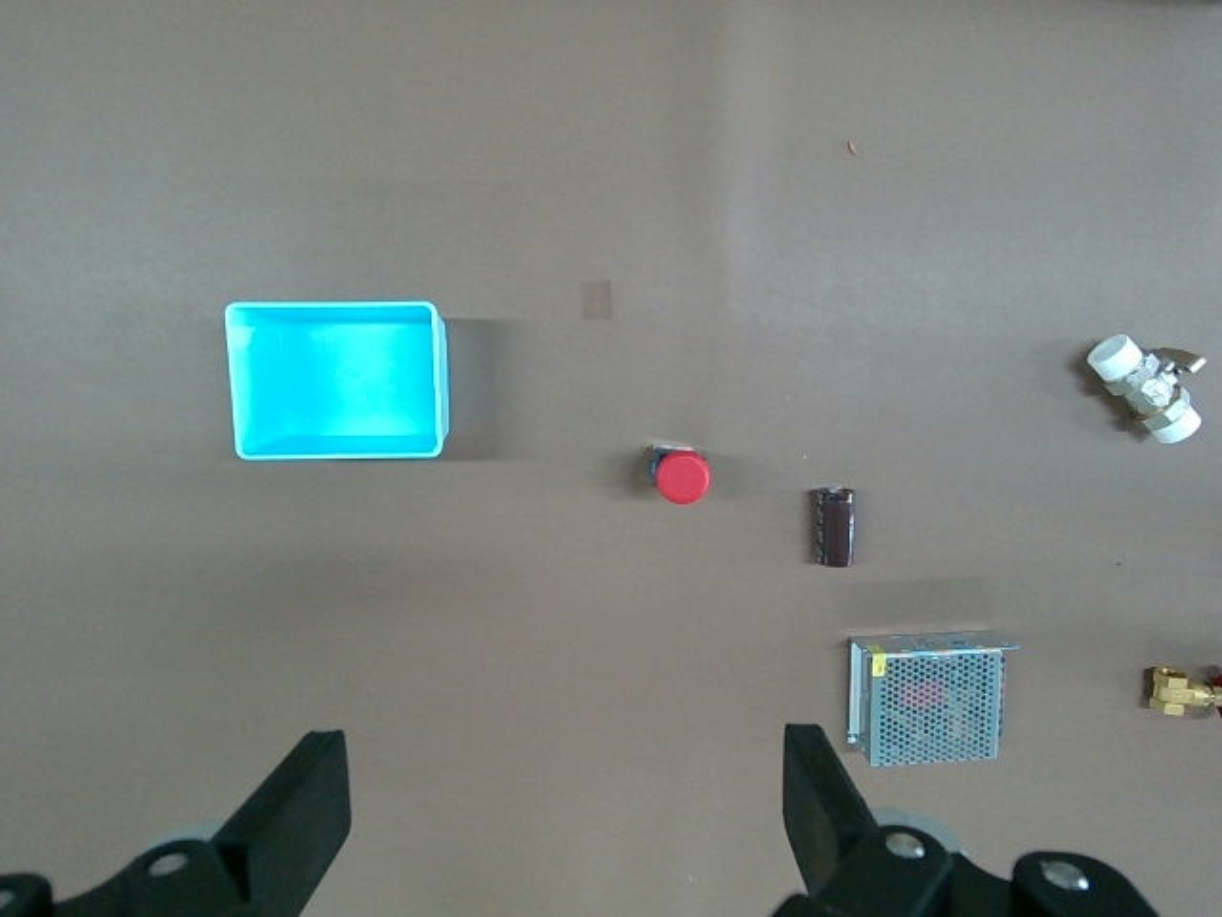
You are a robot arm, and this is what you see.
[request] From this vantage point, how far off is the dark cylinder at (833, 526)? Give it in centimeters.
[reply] Approximately 59.4cm.
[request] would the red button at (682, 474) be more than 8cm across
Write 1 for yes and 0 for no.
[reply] 0
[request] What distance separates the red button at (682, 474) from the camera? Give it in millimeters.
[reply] Approximately 530mm.
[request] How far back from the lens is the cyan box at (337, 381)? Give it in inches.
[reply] Approximately 23.0in.
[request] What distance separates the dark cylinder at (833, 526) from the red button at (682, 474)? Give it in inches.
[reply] Approximately 5.8in.
